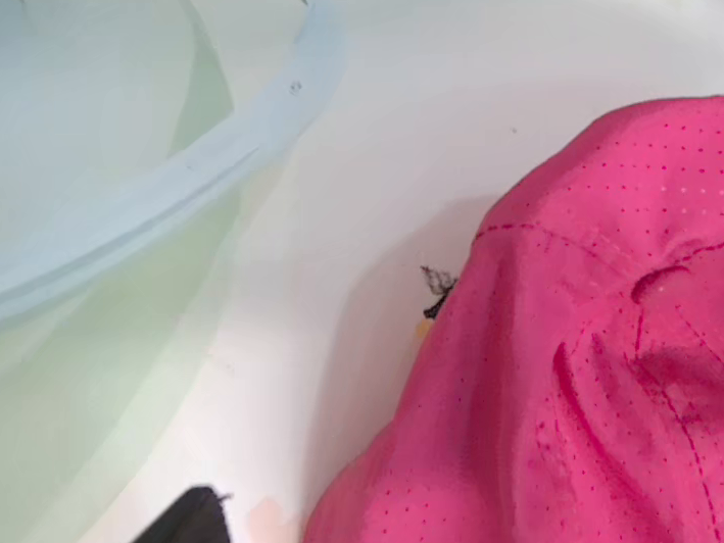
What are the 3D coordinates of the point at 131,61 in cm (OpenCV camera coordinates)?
(-6.2, -5.6, 20.5)

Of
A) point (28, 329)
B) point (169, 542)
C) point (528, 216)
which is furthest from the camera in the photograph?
point (28, 329)

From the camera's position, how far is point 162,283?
0.654 feet

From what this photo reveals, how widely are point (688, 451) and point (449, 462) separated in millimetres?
58

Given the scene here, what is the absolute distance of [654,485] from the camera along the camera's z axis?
0.157 metres

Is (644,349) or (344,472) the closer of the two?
(644,349)

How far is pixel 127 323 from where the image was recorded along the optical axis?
0.196m

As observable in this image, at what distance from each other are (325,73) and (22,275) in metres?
0.091

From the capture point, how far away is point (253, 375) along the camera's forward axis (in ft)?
0.658

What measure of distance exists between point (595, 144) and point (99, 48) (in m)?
0.139

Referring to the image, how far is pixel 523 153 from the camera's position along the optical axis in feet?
0.742

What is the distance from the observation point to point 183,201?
203 millimetres

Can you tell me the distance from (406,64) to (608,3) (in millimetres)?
89

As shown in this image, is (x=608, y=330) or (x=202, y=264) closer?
(x=608, y=330)

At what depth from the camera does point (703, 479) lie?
0.531ft

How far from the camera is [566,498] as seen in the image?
0.503ft

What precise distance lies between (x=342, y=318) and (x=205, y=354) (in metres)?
0.036

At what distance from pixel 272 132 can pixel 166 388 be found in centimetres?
6.9

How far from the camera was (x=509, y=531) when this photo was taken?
153 mm

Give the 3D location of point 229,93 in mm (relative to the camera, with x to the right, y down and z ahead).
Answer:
(-37, -50, 209)

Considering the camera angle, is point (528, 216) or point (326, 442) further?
point (326, 442)

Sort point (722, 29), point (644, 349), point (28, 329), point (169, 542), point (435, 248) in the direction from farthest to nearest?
point (722, 29) → point (435, 248) → point (28, 329) → point (644, 349) → point (169, 542)

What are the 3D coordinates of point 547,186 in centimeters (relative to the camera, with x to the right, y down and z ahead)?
(4.0, -1.7, 14.4)
